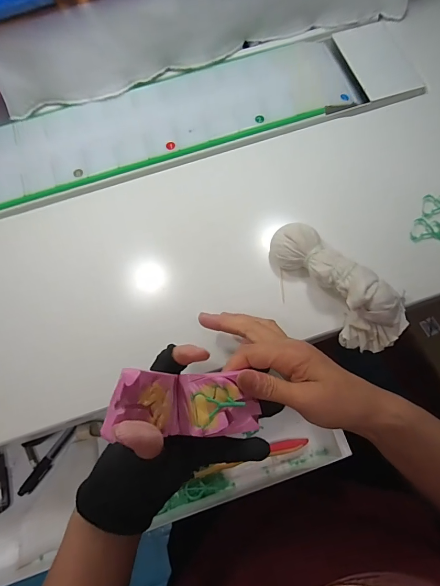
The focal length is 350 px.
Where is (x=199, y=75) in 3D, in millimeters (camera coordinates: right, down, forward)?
(-25, -283, 473)

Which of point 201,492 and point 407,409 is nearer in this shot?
point 407,409

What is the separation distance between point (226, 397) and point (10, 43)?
1.472ft

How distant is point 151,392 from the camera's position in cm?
23.4

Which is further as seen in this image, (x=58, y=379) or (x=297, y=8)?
(x=58, y=379)

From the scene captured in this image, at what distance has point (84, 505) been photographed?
0.25 meters

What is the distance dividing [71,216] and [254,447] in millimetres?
557

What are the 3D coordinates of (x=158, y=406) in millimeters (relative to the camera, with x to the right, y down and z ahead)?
(-43, 82, 245)

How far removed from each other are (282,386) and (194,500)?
0.810 ft

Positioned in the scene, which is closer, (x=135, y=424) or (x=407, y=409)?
(x=135, y=424)

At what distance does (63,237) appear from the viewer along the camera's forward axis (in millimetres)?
649

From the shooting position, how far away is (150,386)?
0.769 feet

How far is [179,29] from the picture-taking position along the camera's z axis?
439 millimetres

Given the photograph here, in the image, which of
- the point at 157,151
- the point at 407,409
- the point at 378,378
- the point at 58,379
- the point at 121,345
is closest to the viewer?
the point at 407,409

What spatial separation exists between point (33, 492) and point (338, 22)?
732 mm

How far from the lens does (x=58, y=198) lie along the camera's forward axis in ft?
1.43

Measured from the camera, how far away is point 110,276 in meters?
0.73

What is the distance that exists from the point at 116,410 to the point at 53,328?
19.43 inches

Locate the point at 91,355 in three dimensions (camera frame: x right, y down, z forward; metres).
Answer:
(-0.251, 0.127, 0.694)

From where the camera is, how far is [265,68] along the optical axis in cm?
46.4

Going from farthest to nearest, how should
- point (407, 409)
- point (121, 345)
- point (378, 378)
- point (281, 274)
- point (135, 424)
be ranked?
point (121, 345), point (378, 378), point (281, 274), point (407, 409), point (135, 424)

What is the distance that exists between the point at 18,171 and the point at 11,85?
0.10 metres

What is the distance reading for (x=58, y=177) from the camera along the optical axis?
0.44 meters
